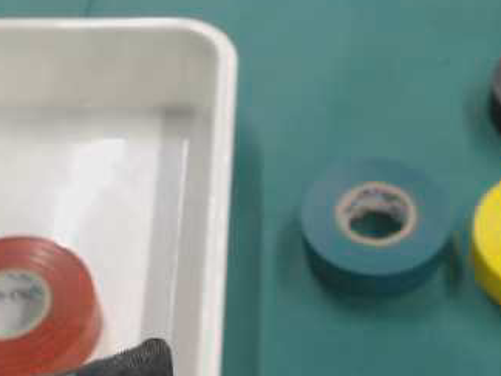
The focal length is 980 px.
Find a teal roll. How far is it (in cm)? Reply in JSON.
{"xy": [376, 217], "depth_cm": 48.4}
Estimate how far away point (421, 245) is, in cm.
45.3
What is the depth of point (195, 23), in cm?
49.8
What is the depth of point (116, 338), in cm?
44.6
